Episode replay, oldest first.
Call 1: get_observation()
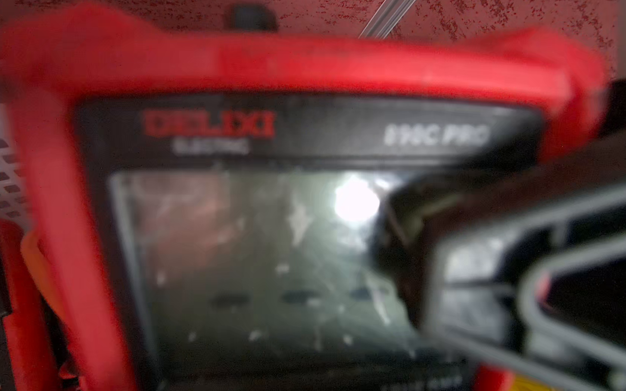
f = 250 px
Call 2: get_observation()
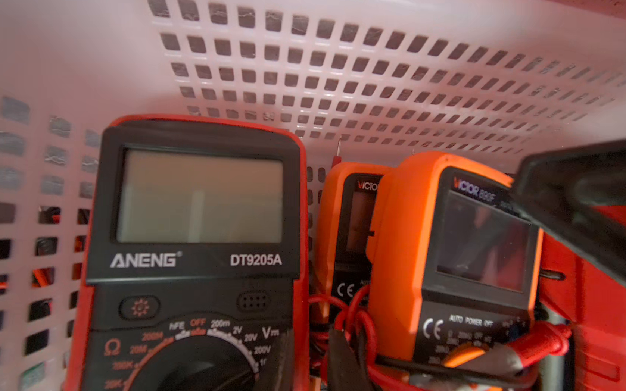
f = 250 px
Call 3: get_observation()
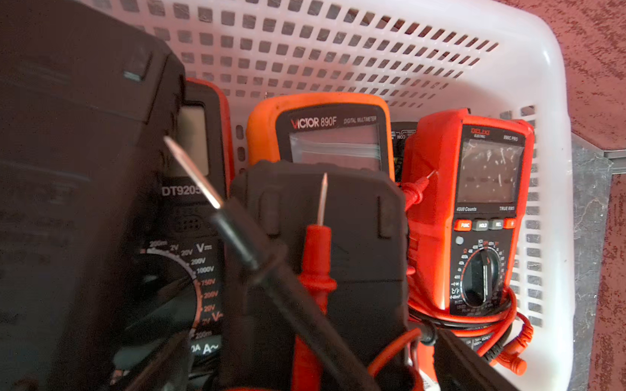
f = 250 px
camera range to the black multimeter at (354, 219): 8.5 centimeters
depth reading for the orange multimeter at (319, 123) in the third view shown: 12.0 centimeters
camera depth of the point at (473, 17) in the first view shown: 42.5 centimeters
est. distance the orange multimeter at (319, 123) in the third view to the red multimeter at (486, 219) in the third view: 13.2 centimeters
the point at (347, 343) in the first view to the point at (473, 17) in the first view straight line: 54.3 centimeters
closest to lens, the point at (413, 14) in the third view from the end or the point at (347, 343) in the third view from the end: The point at (347, 343) in the third view from the end
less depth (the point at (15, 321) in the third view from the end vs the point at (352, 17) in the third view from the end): The point at (15, 321) in the third view from the end
